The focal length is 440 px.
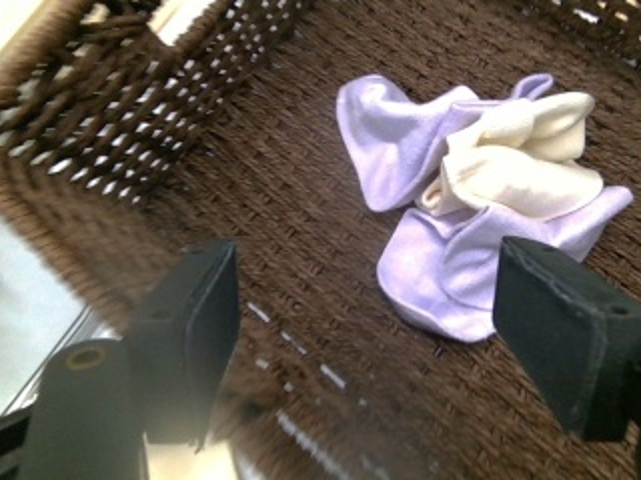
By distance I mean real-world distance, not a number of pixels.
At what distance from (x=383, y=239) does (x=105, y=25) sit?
0.164m

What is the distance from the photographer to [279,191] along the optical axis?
0.258 metres

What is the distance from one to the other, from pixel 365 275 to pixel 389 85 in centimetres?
10.4

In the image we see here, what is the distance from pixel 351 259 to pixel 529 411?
0.387 ft

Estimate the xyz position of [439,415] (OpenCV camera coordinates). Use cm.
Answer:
(6.0, 8.9, 21.9)

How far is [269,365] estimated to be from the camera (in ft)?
0.617

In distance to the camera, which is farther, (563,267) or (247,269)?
(247,269)

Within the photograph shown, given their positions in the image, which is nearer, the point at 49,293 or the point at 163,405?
the point at 163,405

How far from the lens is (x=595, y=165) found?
0.771 feet

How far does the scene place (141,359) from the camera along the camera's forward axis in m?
0.068

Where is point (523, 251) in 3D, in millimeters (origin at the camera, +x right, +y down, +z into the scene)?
(43, 2, 91)

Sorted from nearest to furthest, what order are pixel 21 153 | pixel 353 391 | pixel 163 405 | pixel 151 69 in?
pixel 163 405 → pixel 21 153 → pixel 151 69 → pixel 353 391

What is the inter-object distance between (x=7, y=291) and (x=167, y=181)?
12.4cm

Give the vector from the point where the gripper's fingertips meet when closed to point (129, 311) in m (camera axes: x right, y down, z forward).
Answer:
(-0.072, 0.016, 0.027)

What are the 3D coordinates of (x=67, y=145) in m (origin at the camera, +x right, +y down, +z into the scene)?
(-0.113, -0.043, 0.196)

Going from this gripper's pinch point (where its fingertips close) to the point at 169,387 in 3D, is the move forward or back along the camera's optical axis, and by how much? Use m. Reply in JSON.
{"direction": "back", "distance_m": 0.044}

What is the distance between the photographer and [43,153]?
19.1cm

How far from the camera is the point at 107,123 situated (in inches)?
8.13

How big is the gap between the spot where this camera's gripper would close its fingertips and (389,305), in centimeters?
12.8

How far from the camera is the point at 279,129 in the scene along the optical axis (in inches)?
10.58

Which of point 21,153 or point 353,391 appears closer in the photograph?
point 21,153

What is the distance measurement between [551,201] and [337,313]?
0.119 metres

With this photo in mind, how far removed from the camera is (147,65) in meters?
0.202

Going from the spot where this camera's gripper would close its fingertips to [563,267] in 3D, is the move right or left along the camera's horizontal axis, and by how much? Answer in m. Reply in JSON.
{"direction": "right", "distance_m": 0.036}

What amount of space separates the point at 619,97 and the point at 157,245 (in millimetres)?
266

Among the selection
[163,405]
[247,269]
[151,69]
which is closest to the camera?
[163,405]

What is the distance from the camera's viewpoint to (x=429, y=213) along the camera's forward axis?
0.226 meters
